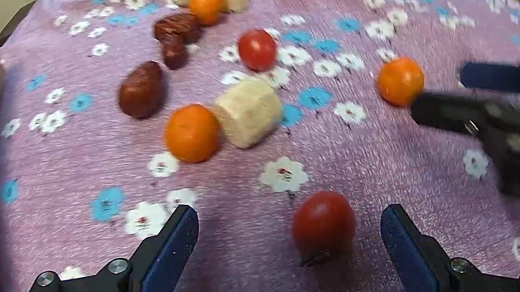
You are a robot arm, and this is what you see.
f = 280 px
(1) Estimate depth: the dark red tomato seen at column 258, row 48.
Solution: Maybe 19.2 centimetres.
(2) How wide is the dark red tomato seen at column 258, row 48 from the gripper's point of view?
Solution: Somewhere near 2.8 centimetres.
